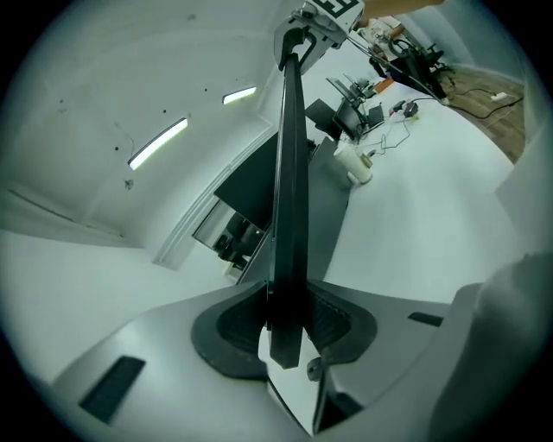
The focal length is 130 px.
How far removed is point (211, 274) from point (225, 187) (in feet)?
9.842

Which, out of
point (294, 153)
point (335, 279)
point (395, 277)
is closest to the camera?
point (294, 153)

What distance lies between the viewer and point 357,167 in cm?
47.8

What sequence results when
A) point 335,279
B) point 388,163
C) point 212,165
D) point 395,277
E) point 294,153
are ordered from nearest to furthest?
point 294,153, point 395,277, point 335,279, point 388,163, point 212,165

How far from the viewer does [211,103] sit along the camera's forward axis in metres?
2.260

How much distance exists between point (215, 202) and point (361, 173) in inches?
130.45

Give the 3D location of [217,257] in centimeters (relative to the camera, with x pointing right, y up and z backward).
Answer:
(-144.0, -95.2, -286.3)

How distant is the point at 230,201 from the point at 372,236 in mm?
478

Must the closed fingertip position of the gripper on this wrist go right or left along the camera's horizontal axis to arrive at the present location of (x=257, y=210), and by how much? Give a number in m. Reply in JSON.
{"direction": "left", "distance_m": 0.085}

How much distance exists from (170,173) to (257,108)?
11.237 feet

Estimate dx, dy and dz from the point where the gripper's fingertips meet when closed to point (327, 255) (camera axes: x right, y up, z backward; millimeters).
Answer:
(160, -76, -316)

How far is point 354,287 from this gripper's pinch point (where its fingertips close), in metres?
0.300

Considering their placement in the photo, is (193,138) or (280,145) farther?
(193,138)

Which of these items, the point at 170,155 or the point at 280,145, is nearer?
the point at 280,145

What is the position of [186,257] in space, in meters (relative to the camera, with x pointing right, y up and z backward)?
(-2.092, -0.916, -2.556)

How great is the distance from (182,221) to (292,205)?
3.116 meters

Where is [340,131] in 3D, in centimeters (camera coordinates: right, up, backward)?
(52.8, 73.8, -94.3)

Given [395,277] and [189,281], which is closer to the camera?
[395,277]

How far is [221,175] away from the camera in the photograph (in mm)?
2986

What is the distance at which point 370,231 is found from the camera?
1.188ft

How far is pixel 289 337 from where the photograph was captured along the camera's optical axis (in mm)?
86

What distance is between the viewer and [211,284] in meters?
2.642

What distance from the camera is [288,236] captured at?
0.100 m

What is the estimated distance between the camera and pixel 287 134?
114mm

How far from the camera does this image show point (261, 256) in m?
0.323

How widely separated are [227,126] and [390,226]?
4.548 metres

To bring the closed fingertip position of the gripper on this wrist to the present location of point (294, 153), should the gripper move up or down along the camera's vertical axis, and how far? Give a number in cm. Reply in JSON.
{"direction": "up", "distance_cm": 11.2}
